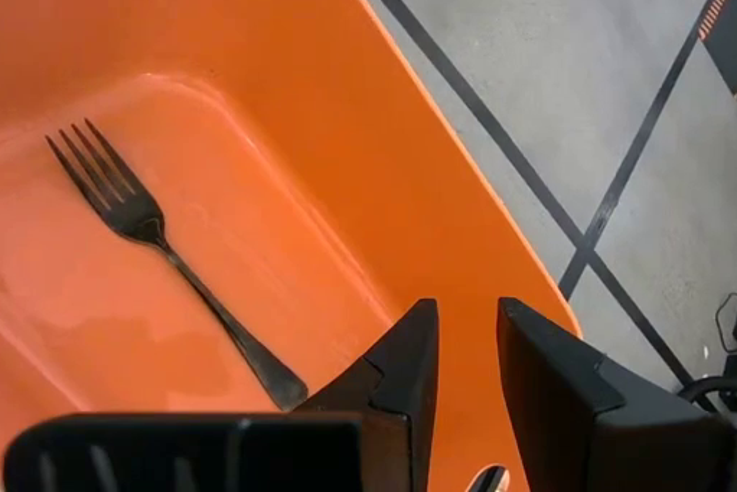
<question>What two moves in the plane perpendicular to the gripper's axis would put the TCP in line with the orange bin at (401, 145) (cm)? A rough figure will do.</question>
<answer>left by 2 cm, then up by 2 cm</answer>
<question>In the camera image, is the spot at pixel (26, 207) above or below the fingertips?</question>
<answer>above</answer>
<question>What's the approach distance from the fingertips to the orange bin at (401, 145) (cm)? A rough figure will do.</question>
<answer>12 cm</answer>
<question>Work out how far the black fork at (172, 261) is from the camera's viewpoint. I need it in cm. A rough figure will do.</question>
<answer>24 cm</answer>
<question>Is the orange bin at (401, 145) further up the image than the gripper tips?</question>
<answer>yes</answer>
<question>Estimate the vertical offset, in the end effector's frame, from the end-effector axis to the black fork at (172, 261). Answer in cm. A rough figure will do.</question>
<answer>down by 4 cm</answer>
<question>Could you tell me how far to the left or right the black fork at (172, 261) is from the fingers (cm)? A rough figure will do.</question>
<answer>left by 14 cm</answer>
